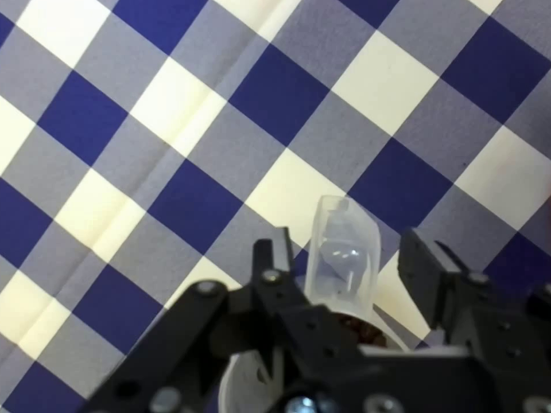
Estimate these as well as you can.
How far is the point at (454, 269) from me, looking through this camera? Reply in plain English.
The point at (454, 269) lies at roughly 13.6 centimetres from the camera.
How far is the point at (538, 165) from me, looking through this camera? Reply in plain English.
The point at (538, 165) lies at roughly 23.0 centimetres from the camera.
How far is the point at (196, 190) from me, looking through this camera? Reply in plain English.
The point at (196, 190) lies at roughly 24.7 centimetres from the camera.
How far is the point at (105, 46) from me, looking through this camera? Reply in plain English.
The point at (105, 46) lies at roughly 24.3 centimetres from the camera.
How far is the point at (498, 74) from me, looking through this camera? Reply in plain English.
The point at (498, 74) lies at roughly 22.8 centimetres from the camera.
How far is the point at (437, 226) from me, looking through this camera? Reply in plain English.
The point at (437, 226) lies at roughly 23.7 centimetres from the camera.
